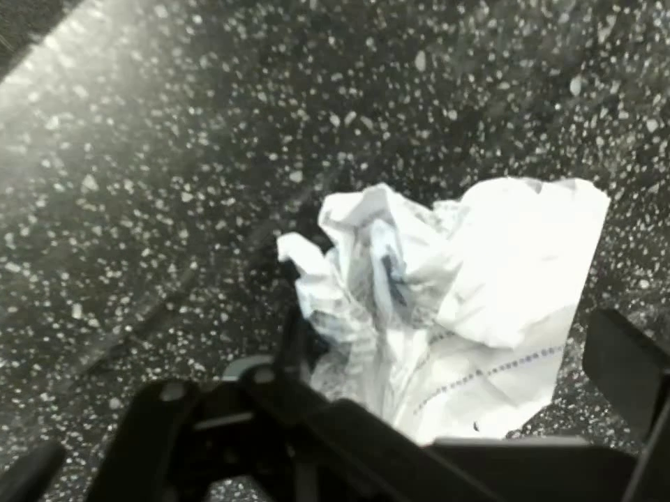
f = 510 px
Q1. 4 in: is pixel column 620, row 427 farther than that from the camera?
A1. Yes.

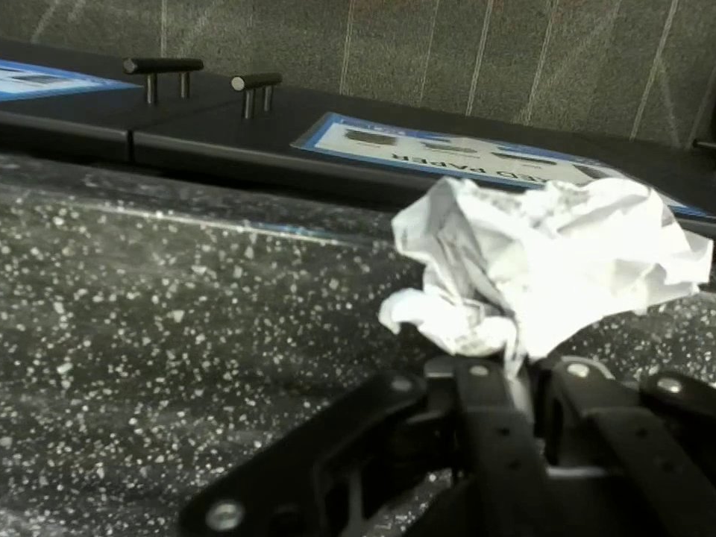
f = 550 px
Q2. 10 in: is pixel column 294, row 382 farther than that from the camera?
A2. No.

